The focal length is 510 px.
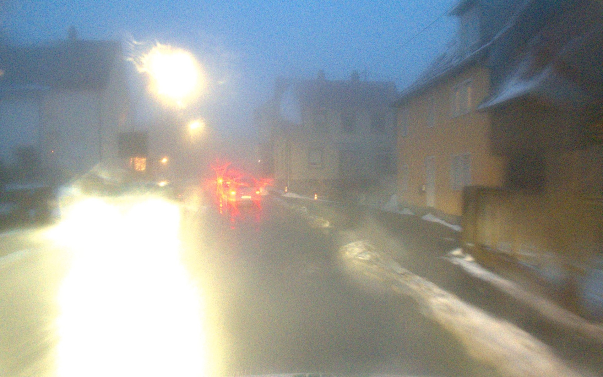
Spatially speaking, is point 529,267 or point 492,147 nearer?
point 529,267

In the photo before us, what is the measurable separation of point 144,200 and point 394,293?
274 inches

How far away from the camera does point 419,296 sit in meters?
7.20

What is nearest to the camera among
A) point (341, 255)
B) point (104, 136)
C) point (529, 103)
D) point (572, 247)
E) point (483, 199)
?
point (529, 103)

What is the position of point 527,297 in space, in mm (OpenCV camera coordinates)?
(3165, 1526, 7254)

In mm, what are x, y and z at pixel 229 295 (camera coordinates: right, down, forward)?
(-1044, 1416, 6856)

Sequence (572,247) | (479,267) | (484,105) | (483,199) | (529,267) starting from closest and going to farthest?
1. (572,247)
2. (529,267)
3. (479,267)
4. (483,199)
5. (484,105)

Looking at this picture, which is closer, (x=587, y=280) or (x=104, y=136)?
(x=587, y=280)

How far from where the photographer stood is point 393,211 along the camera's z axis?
29.7 metres

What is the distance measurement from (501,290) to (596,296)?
189 cm

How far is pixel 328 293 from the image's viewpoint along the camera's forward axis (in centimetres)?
724

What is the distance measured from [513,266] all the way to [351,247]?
3.49m

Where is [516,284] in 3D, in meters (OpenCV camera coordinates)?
(3.35, 1.51, 8.10)

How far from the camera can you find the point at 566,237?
6840 millimetres

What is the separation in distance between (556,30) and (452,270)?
5.80m

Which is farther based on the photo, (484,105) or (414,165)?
(414,165)

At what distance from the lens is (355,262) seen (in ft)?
33.8

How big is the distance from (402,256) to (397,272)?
7.07 feet

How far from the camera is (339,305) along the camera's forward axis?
674 cm

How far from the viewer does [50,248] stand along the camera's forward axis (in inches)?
448

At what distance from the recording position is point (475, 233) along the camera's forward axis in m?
11.1

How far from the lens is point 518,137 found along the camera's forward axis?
609 inches

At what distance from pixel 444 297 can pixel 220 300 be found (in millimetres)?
3062
